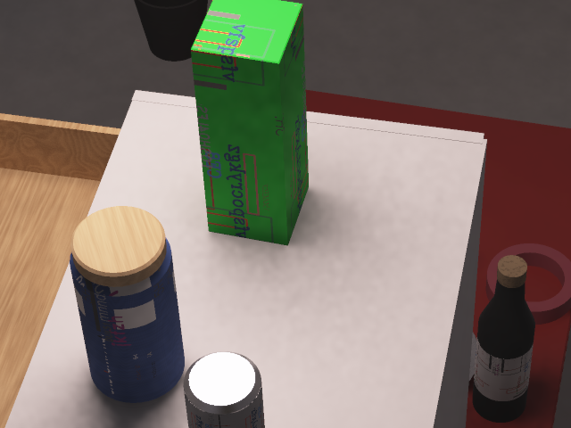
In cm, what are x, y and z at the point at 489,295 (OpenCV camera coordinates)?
(23.9, 9.6, 202.1)

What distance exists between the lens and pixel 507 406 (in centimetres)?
188.8

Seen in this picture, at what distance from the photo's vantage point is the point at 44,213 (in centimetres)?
158.9

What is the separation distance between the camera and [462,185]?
1.47 meters

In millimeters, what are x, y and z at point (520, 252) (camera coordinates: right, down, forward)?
(279, 46, 2046)

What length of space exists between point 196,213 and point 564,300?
679 mm

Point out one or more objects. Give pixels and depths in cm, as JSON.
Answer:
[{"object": "jar", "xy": [128, 303], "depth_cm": 122.8}, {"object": "box", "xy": [252, 117], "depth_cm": 132.3}]

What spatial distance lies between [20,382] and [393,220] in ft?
1.12

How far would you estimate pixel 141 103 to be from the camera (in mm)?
1545

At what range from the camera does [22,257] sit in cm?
155.3

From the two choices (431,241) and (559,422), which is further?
(559,422)

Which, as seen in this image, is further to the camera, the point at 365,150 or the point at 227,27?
the point at 365,150

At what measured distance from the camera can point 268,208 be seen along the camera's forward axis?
1.40m

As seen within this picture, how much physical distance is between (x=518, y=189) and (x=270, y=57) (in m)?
0.93

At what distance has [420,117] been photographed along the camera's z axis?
224.0 cm

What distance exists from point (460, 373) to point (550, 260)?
493mm

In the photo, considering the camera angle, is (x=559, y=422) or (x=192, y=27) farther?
(x=559, y=422)

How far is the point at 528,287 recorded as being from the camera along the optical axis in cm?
204.1
